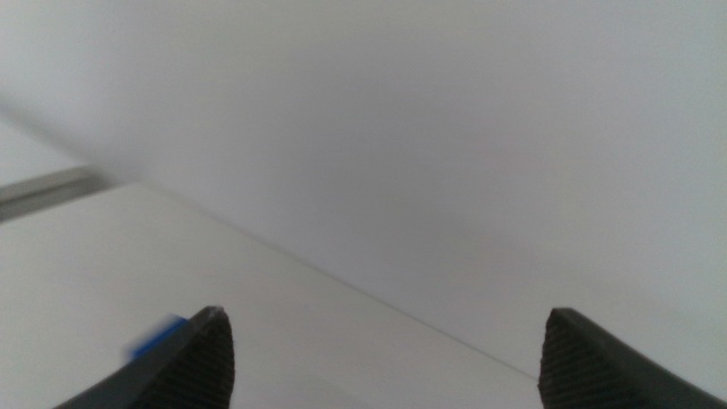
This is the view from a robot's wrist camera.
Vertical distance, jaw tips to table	348 mm
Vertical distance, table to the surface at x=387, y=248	70 mm
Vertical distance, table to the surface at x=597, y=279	145 mm
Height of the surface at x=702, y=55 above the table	388 mm
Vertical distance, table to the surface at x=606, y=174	259 mm
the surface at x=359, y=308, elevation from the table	0 mm
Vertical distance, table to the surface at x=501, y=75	322 mm
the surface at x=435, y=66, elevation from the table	310 mm
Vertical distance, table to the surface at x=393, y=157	193 mm
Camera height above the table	430 mm
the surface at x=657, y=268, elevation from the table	183 mm
